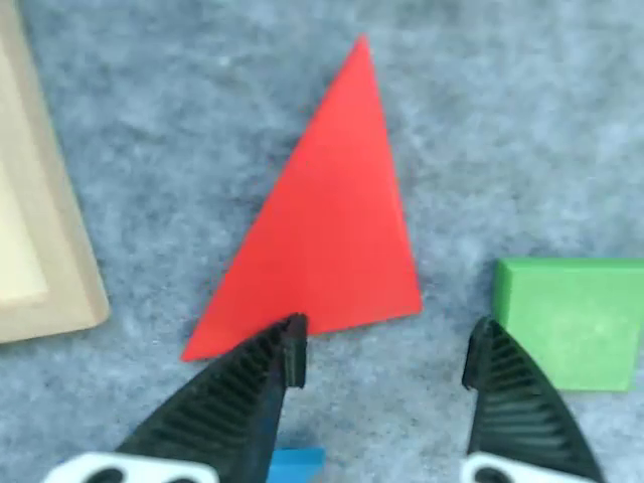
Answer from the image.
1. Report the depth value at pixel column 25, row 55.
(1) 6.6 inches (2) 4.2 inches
(2)
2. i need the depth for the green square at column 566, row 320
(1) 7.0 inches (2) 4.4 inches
(2)
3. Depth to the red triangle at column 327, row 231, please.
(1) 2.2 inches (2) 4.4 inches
(2)
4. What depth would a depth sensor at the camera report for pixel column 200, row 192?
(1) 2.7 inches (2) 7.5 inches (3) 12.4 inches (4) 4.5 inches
(4)
